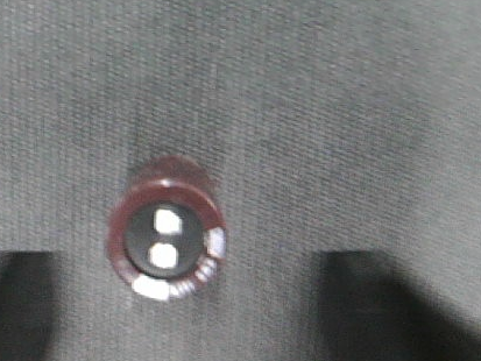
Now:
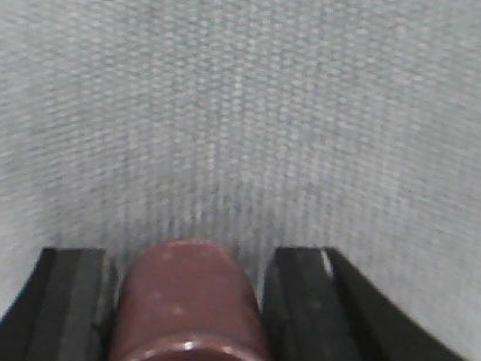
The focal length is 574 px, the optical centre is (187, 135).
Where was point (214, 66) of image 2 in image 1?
[197, 57]
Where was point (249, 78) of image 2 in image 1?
[221, 65]
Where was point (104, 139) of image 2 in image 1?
[122, 107]
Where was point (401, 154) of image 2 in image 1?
[324, 118]
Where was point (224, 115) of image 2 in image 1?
[204, 91]
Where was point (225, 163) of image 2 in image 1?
[204, 125]
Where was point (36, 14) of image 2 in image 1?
[79, 22]
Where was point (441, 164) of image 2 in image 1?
[352, 125]
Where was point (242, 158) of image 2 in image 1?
[216, 121]
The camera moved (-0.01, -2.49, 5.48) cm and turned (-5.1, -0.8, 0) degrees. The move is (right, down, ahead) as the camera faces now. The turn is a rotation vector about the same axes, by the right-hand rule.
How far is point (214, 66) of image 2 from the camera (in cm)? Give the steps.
Same point in image 1: (197, 57)
Lens distortion: small
With the camera's turn undone = (197, 57) rotated by (5.1, 0.8, 0) degrees = (205, 4)
Shift in y = 4 − 66 = -62 px
Pixels from centre = 4 − 135 = -131 px
Depth = (focal length × move down − pixels from centre × move ahead) / shift = (574 × (-2.49) − (-131) × 5.48) / (-62) = (-1429.26 − (-717.88)) / (-62) = -711.38 / (-62) = 11.5 cm
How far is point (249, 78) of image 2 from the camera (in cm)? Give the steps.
Same point in image 1: (221, 65)
Lens distortion: small
With the camera's turn undone = (221, 65) rotated by (5.1, 0.8, 0) degrees = (230, 12)
Shift in y = 12 − 78 = -66 px
Pixels from centre = 12 − 135 = -123 px
Depth = (focal length × move down − pixels from centre × move ahead) / shift = (574 × (-2.49) − (-123) × 5.48) / (-66) = (-1429.26 − (-674.04)) / (-66) = -755.22 / (-66) = 11.4 cm
